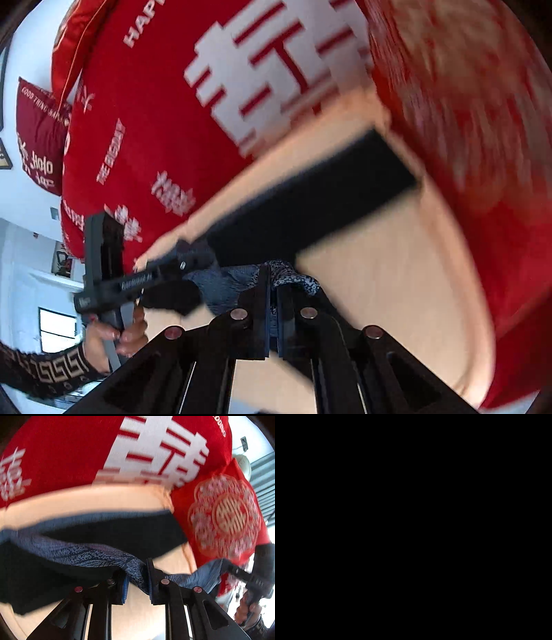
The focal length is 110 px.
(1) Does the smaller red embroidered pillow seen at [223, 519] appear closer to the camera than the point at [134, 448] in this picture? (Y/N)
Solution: N.
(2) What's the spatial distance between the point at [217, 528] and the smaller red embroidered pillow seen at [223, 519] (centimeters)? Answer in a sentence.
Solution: A straight line from the point at [217, 528] to the smaller red embroidered pillow seen at [223, 519] would be 3.9 centimetres long.
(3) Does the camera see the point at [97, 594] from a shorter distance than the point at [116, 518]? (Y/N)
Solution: Y.
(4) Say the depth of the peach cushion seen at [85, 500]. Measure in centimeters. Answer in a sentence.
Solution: By my estimate, the peach cushion seen at [85, 500] is 26.2 centimetres from the camera.
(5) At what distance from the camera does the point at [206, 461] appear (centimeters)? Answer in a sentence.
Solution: Along the camera's viewing axis, the point at [206, 461] is 28.8 centimetres out.
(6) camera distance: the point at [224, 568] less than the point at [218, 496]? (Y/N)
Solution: Y.
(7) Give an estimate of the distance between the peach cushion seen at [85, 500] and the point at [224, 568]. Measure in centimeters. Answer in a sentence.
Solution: The point at [224, 568] lies at a distance from the peach cushion seen at [85, 500] of about 35.8 centimetres.
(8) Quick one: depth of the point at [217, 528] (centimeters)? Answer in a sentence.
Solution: The estimated depth of the point at [217, 528] from the camera is 28.8 centimetres.
